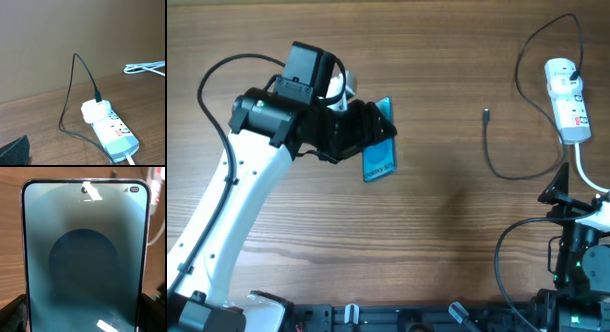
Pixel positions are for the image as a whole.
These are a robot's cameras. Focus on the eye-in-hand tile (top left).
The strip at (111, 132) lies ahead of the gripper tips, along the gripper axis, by 0.192 m.
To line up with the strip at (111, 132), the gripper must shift right.
